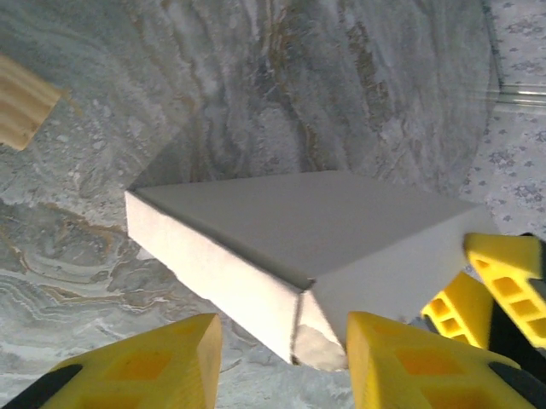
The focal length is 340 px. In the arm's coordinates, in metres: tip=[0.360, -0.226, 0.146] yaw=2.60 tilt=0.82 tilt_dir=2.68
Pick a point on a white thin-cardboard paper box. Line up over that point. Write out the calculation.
White thin-cardboard paper box: pixel (291, 251)
Going straight down, the gripper lands at: (103, 208)
Offset right in the image ≈ 0.023 m
Offset up in the image ≈ 0.008 m, ignoring height (the point only appears below the landing spot because of the viewpoint)
Image right, in the arm's axes = (cos(yaw), sin(yaw)) = (cos(2.60), sin(2.60)) = (-0.857, 0.516)
Image up, in the arm's axes = (-sin(yaw), cos(yaw)) = (-0.516, -0.857)
Move = offset right · image right + offset up · image up = 0.023 · (-0.857, 0.516) + 0.008 · (-0.516, -0.857) = (-0.024, 0.005) m
Target = tip + move = (0.360, -0.226) + (-0.024, 0.005) = (0.336, -0.221) m
Distance to move = √((-0.024)² + 0.005²) = 0.025 m
Lined up to begin with (within 0.02 m)? 0.025 ≥ 0.02, so no
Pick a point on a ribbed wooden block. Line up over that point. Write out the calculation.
Ribbed wooden block: pixel (29, 98)
Going straight down, the gripper lands at: (103, 208)
Offset right in the image ≈ -0.023 m
Offset up in the image ≈ 0.058 m
Image right, in the arm's axes = (cos(yaw), sin(yaw)) = (cos(2.60), sin(2.60)) = (-0.857, 0.516)
Image up, in the arm's axes = (-sin(yaw), cos(yaw)) = (-0.516, -0.857)
Move = offset right · image right + offset up · image up = -0.023 · (-0.857, 0.516) + 0.058 · (-0.516, -0.857) = (-0.010, -0.062) m
Target = tip + move = (0.360, -0.226) + (-0.010, -0.062) = (0.350, -0.288) m
Distance to move = √((-0.010)² + (-0.062)²) = 0.063 m
Lined up to begin with (within 0.02 m)? 0.063 ≥ 0.02, so no
